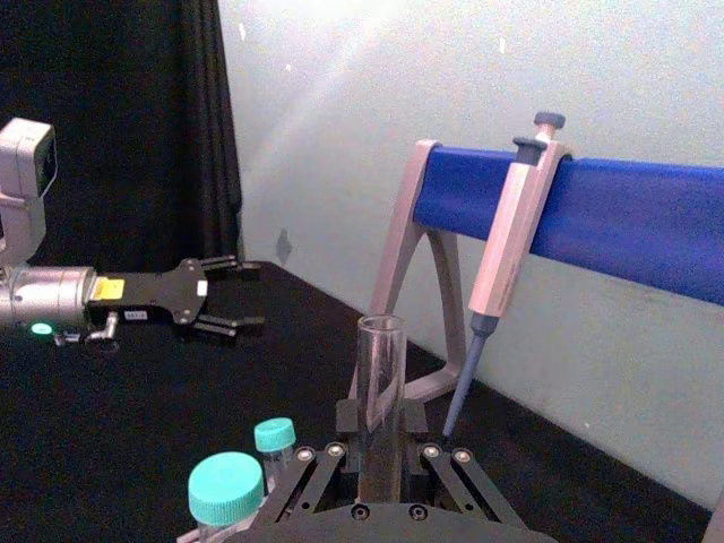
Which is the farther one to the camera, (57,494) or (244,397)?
(244,397)

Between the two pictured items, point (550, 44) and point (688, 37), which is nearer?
point (688, 37)

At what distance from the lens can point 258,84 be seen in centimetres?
83.4

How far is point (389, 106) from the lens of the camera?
22.39 inches

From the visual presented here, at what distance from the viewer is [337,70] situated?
64.1 centimetres

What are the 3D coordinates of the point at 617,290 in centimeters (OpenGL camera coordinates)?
(22.2, -1.6, -38.1)

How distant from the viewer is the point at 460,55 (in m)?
0.469

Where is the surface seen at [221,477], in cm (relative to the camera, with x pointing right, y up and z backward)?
(-6.5, -9.7, -20.8)

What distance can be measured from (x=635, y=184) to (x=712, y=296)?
73 mm

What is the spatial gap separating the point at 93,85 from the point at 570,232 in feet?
2.947

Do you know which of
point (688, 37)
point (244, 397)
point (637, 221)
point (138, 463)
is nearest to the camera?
point (637, 221)

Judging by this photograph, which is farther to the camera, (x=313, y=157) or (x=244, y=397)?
(x=313, y=157)

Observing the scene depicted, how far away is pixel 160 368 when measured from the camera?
0.531m

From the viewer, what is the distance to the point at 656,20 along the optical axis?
32.4 centimetres

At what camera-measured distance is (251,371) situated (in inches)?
20.75

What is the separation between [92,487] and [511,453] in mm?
360

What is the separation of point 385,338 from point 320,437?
0.314 m

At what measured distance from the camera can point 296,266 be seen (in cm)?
84.9

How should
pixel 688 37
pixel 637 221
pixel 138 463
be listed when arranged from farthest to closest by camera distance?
1. pixel 138 463
2. pixel 688 37
3. pixel 637 221

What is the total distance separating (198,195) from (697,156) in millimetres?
886

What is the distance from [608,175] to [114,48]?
2.986 ft

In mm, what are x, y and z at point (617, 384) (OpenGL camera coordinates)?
(230, -100, -394)

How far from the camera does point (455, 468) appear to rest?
0.132m
